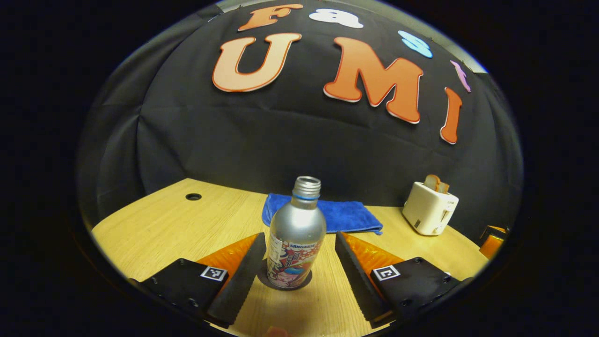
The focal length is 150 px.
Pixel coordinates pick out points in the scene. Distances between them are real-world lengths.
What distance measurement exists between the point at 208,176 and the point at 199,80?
1.409ft

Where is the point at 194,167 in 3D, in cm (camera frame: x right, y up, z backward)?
(-40.7, 1.8, -48.3)

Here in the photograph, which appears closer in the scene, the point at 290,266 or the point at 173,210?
the point at 290,266

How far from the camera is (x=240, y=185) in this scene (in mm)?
502

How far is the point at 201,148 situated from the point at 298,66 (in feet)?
1.480

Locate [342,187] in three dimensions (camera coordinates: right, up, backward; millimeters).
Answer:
(150, -61, -496)

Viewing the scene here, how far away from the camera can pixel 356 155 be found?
0.448m

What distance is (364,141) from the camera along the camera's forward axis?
1.403 feet

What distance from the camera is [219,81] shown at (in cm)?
36.6

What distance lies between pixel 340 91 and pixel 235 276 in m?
0.483

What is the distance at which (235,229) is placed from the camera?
31.4 centimetres

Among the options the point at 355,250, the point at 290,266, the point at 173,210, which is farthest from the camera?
the point at 173,210

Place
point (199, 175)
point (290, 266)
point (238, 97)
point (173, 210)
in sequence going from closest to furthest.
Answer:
1. point (290, 266)
2. point (173, 210)
3. point (238, 97)
4. point (199, 175)

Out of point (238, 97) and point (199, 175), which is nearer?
point (238, 97)

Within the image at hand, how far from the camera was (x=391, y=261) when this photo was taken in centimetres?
7.8

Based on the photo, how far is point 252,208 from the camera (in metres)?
0.423

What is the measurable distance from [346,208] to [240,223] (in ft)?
1.106

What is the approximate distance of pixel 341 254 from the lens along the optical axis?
0.395ft

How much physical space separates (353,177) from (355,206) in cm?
11.8

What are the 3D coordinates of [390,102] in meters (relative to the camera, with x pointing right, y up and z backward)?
(0.295, 0.254, -0.366)

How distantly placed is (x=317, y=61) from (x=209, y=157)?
20.23 inches

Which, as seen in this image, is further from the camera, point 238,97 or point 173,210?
point 238,97

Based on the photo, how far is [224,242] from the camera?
10.17 inches
